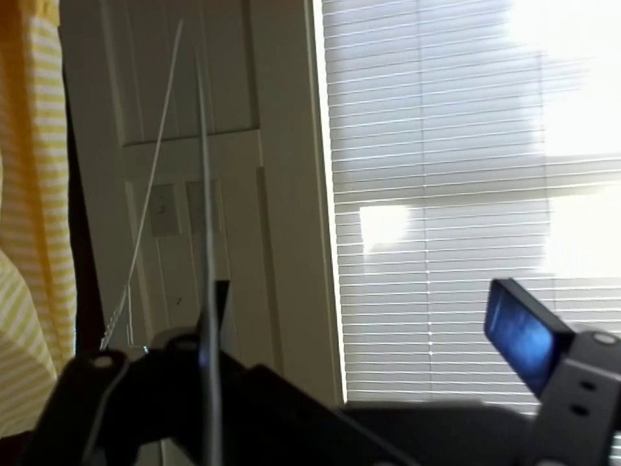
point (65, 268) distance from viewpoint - 10 in
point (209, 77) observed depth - 37 in
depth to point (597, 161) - 34 in
